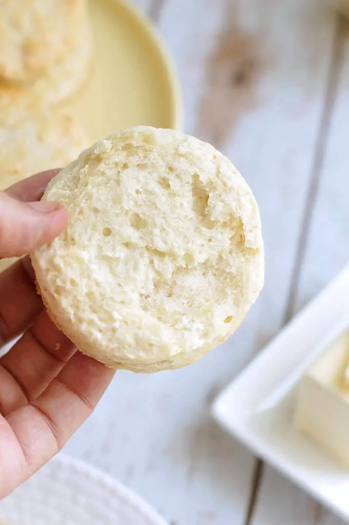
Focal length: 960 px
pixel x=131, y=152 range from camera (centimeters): 27.9
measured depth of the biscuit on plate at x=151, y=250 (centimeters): 27.7
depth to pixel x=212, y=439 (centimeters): 37.5
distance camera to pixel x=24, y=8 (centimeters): 39.7
